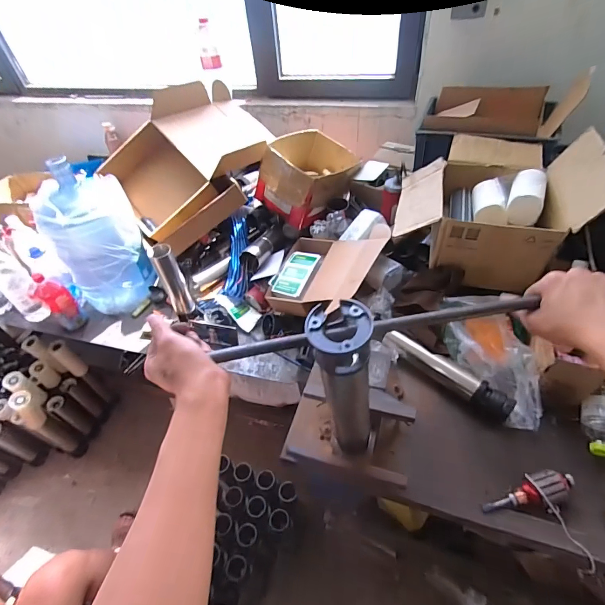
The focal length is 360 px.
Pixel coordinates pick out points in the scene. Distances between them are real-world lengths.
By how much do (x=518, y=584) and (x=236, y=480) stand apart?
2.977 feet

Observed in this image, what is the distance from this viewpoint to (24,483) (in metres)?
1.535

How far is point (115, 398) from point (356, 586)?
4.178 ft

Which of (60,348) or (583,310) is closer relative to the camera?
(583,310)

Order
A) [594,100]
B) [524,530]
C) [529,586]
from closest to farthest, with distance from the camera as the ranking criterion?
1. [524,530]
2. [529,586]
3. [594,100]

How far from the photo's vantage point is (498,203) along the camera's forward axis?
0.925 metres

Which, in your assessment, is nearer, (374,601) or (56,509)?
(374,601)

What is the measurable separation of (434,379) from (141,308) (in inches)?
39.18

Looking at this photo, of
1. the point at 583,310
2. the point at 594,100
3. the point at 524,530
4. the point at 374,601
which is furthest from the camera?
the point at 594,100

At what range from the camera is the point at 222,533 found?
1.051m

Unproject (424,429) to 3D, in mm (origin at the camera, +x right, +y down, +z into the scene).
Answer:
(266, 277, 789)

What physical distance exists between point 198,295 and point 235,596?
3.270 feet

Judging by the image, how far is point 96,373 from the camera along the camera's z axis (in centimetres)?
163.1

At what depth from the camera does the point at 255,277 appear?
119.8 centimetres

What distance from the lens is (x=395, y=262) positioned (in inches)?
41.48

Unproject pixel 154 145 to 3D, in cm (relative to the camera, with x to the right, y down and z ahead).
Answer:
(-57.3, -60.5, 140.1)

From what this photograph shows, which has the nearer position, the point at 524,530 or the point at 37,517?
the point at 524,530

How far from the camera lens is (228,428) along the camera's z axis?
157.1 centimetres

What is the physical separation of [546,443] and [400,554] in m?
0.752

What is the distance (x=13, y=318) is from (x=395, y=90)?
1774 millimetres

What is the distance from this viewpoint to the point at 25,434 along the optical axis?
1.538m

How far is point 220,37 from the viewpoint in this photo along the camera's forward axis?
1489mm

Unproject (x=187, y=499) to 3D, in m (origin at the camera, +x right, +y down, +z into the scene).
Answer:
(-0.101, 0.174, 0.319)
